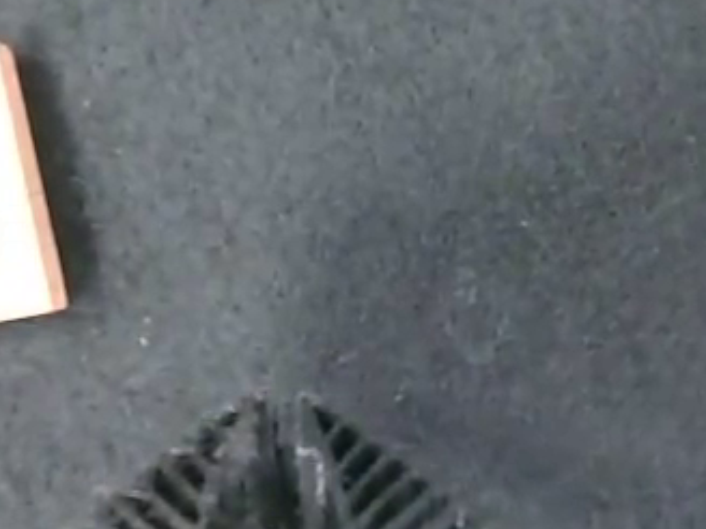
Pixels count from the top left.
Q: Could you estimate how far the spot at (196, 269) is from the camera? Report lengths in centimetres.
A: Depth: 13.1 centimeters.
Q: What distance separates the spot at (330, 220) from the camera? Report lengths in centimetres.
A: Estimated at 13.0 centimeters.
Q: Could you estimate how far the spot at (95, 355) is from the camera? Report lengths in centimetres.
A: Approximately 13.2 centimeters.
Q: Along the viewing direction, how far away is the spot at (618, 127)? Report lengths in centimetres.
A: That's 12.9 centimeters.
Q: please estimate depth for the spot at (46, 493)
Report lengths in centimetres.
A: Estimated at 13.4 centimeters.
